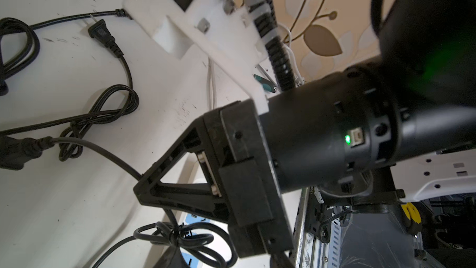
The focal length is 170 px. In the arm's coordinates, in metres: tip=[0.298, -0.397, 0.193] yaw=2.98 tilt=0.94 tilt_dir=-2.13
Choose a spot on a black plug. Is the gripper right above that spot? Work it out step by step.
Black plug: at (21, 154)
Going straight down, the gripper lands at: (225, 254)
Error right in the image ≈ -0.142 m
Error up in the image ≈ 0.070 m
Image right, in the arm's axes = (cos(yaw), sin(yaw)) = (cos(2.98), sin(2.98)) = (-0.987, 0.161)
Image up, in the arm's axes = (-sin(yaw), cos(yaw)) = (-0.161, -0.987)
Move = error right * image right + error up * image up = -0.142 * (-0.987, 0.161) + 0.070 * (-0.161, -0.987) = (0.129, -0.092) m
Goal = tip + move = (0.298, -0.397) + (0.129, -0.092) = (0.427, -0.489) m
Distance to move = sqrt(0.129^2 + (-0.092)^2) = 0.158 m
Lined up (within 0.02 m)? 0.158 >= 0.02, so no
